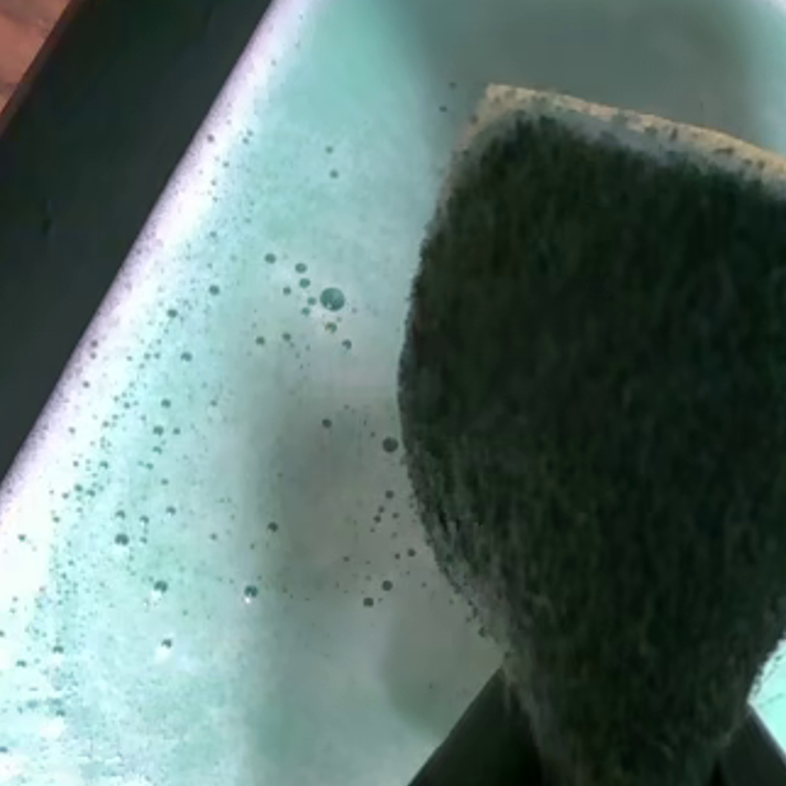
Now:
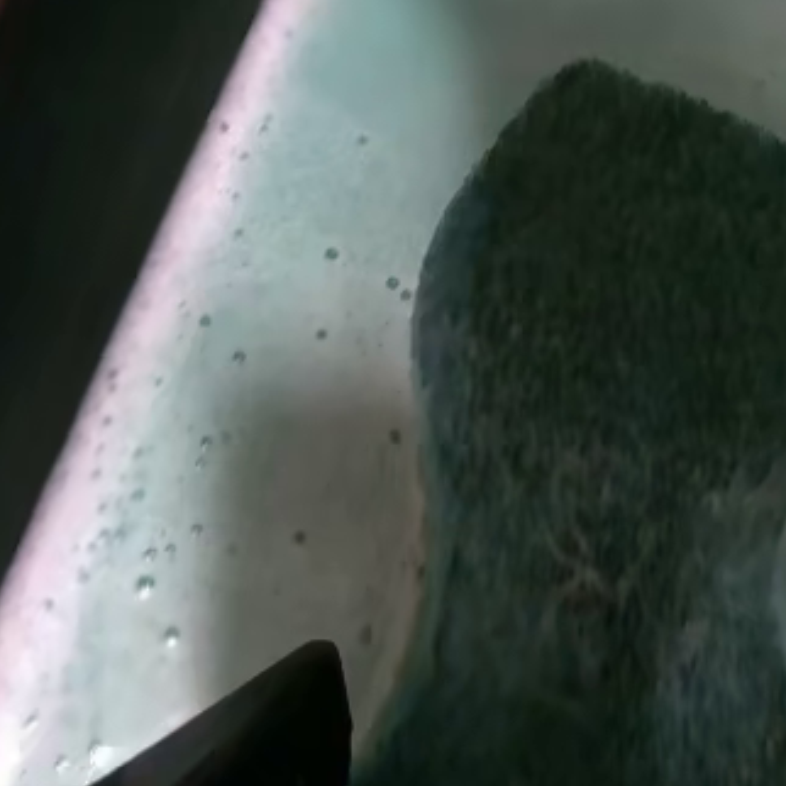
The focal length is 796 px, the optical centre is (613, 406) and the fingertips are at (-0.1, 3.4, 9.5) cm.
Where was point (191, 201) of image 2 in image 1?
[176, 199]
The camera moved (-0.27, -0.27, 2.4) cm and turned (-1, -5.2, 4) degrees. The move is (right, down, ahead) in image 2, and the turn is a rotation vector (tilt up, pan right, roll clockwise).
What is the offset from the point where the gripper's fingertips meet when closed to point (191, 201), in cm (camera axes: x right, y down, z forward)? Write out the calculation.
In image 1: (176, 199)
Lens distortion: small
Corrected for the turn = (176, 199) rotated by (1, 5.2, -4) degrees = (251, 221)
Parallax in x = 251 - 191 = 60 px
Pixels from centre = 251 - 613 = -362 px
Depth = (focal length · move right - pixels from centre · move ahead) / parallax = (796 · (-0.27) - (-362) · 2.4) / 60 = (-214.92 - (-868.8)) / 60 = 653.88 / 60 = 10.9 cm
Right of the camera = (x - centre x) · depth / focal length = (191 - 613) · 10.9 / 796 = -5.8 cm
Down from the camera = (y - centre y) · depth / focal length = (201 - 406) · 10.9 / 796 = -2.8 cm
From the fingertips = (right, down, depth) - fingertips = (-5.8, -2.8, 10.9) - (-0.1, 3.4, 9.5) = (-5.7, -6.2, 1.4) cm
If I closed now, would that point be between the fingertips? no
